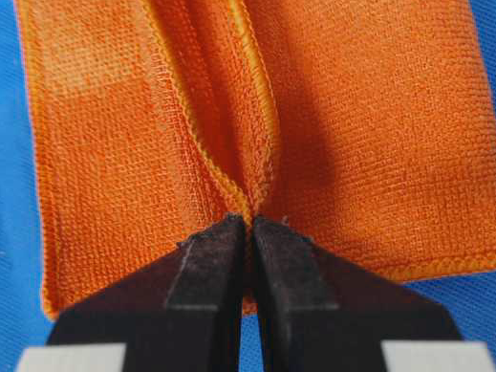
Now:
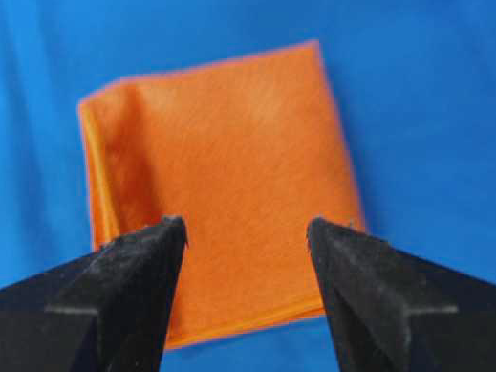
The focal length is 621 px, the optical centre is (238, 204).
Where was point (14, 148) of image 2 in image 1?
out of view
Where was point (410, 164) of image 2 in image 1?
out of view
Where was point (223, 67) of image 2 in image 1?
out of view
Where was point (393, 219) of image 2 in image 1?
out of view
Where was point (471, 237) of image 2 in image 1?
out of view
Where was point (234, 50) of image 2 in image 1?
out of view
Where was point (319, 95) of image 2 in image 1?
out of view
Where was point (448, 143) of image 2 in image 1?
out of view
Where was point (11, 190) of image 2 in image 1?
out of view
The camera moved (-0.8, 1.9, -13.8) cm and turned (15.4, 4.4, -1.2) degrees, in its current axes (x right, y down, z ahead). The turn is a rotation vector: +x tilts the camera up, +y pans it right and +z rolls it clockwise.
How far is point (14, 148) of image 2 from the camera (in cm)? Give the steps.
Same point in image 1: out of view, so can't triangulate
Estimated depth: about 37.5 cm
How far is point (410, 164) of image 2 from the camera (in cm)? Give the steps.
Same point in image 1: out of view, so can't triangulate
Estimated depth: about 34.9 cm
